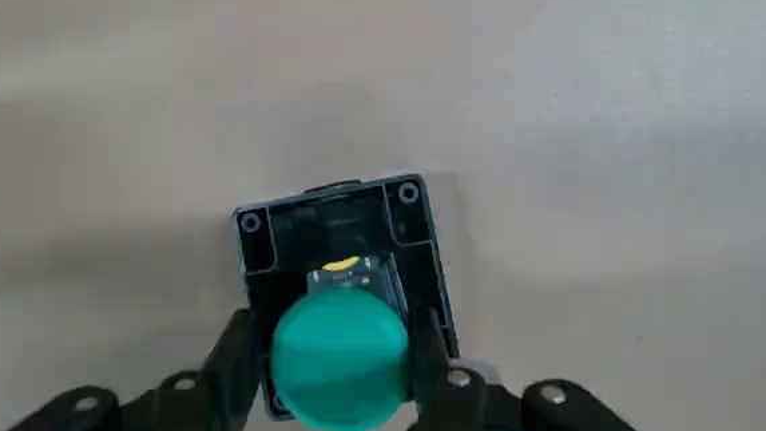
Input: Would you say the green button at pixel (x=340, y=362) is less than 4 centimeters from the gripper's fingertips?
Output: yes
